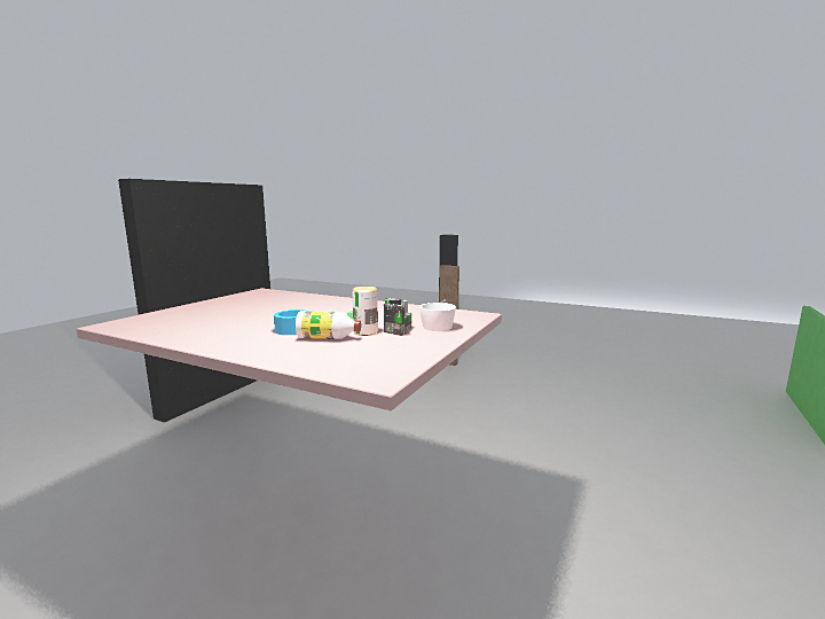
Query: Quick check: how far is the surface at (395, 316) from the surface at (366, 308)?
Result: Approximately 8.1 centimetres.
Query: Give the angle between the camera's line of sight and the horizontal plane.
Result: Approximately 13°.
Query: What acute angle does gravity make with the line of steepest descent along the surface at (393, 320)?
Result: Approximately 0°.
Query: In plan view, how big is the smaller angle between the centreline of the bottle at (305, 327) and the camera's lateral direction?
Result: Approximately 6°.
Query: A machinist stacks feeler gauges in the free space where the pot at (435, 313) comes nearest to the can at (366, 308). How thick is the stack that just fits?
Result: Approximately 11.9 centimetres.
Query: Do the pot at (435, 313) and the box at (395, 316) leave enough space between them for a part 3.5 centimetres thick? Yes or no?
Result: Yes.
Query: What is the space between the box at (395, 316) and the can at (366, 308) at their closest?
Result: Approximately 1.6 centimetres.
